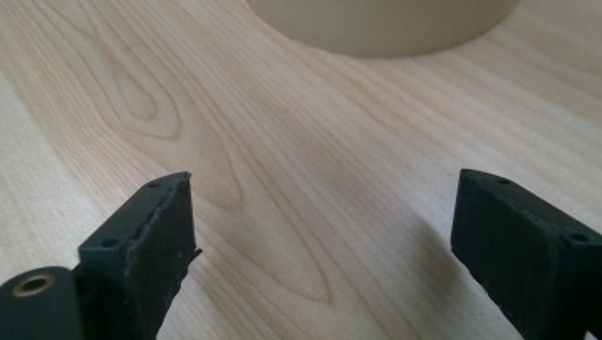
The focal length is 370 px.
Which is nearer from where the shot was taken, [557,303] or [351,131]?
[557,303]

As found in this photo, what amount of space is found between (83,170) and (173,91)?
0.043 meters

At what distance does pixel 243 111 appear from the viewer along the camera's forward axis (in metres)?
0.133

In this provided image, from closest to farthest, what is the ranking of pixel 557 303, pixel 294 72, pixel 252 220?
pixel 557 303 < pixel 252 220 < pixel 294 72

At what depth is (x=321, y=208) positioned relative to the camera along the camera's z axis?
0.116 meters

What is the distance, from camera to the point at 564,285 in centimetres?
6.2

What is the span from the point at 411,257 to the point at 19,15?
0.639 feet

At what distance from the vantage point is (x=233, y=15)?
155 millimetres

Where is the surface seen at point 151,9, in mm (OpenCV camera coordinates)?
(-67, -72, 159)

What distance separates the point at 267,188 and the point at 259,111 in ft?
0.101

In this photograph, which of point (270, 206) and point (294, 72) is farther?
point (294, 72)

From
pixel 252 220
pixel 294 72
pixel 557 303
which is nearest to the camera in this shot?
pixel 557 303

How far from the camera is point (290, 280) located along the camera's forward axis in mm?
107

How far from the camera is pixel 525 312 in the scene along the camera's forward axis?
69 mm

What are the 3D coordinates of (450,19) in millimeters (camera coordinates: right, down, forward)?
(52, -53, 128)

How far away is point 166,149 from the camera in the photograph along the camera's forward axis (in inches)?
5.03

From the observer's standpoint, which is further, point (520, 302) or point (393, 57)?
point (393, 57)

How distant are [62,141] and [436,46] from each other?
14.3cm

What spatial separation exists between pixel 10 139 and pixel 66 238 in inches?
1.96

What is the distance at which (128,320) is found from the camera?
0.061 metres

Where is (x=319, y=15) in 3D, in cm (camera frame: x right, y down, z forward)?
(0.7, -5.6, 13.1)

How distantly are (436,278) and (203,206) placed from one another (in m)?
0.074

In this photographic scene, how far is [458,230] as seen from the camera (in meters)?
0.095
